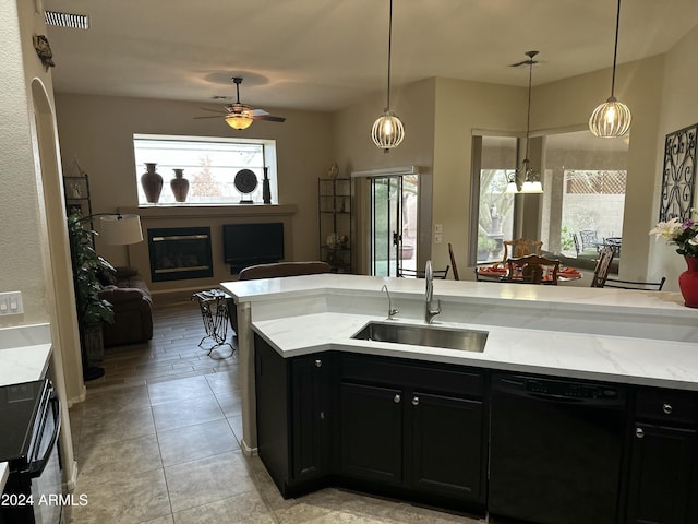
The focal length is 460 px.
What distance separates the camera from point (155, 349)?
17.1ft

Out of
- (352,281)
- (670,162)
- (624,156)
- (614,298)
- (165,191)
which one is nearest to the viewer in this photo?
(614,298)

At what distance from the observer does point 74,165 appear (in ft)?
22.6

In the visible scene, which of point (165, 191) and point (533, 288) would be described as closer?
point (533, 288)

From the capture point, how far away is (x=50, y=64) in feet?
10.5

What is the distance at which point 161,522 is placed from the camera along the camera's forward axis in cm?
247

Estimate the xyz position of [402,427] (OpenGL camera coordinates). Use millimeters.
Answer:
(295, -904, -2525)

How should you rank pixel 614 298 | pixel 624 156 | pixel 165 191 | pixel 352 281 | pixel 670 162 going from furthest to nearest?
pixel 165 191 → pixel 624 156 → pixel 670 162 → pixel 352 281 → pixel 614 298

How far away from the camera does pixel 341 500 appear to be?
2652 millimetres

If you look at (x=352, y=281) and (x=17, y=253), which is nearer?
(x=17, y=253)

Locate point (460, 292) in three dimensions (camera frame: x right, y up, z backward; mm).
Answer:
(735, -197, -3033)

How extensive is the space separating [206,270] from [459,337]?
6007mm

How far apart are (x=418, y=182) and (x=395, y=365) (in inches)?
169

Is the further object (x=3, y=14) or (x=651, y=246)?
(x=651, y=246)

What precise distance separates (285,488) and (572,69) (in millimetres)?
5590

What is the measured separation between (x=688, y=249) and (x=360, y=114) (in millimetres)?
5894

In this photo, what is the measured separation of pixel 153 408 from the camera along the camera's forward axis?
376 centimetres

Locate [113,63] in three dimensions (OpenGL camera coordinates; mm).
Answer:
(-2668, 2247, -5238)

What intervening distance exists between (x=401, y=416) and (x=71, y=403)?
9.59 ft

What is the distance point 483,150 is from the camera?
21.4 ft

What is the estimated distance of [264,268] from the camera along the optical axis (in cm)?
518

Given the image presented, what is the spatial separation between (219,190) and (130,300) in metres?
3.53

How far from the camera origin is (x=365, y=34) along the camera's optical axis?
430 cm
